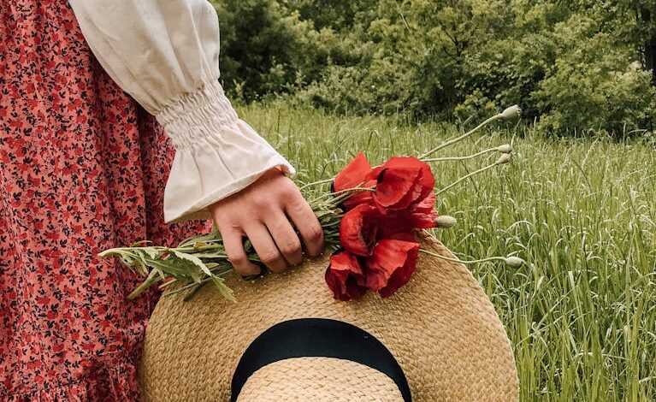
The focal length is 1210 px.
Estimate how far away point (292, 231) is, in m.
1.171
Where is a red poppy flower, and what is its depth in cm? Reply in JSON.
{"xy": [403, 183], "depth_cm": 117.3}
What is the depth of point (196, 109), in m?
1.210
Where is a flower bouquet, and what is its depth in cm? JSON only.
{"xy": [349, 229], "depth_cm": 116.7}
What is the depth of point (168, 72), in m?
1.181
